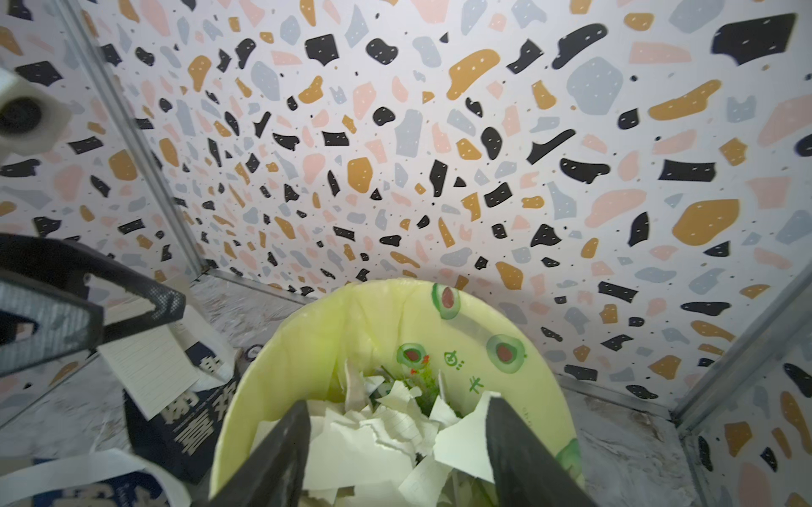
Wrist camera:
How far ahead of the fingertips is the lined white receipt scrap at pixel (150, 365), measured along the gripper's pointing direction? Answer: ~20.2 centimeters
Checking alignment with the lined white receipt scrap at pixel (150, 365): does the arm go left or right? Answer: Left
